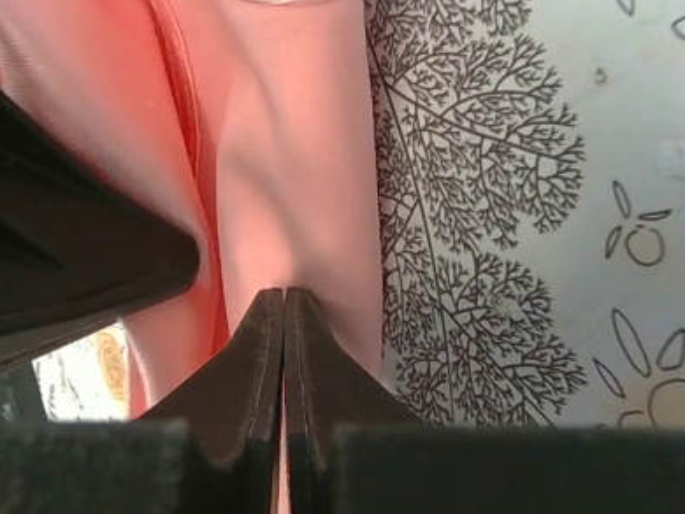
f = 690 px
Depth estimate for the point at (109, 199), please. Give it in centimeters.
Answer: ~14.4 cm
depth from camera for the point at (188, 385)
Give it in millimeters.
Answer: ~91 mm
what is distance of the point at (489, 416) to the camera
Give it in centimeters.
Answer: ~12.7 cm
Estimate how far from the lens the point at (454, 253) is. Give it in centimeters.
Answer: ~12.5 cm
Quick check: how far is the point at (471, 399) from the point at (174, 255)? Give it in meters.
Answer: ~0.068 m
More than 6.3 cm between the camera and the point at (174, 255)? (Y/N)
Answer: Y
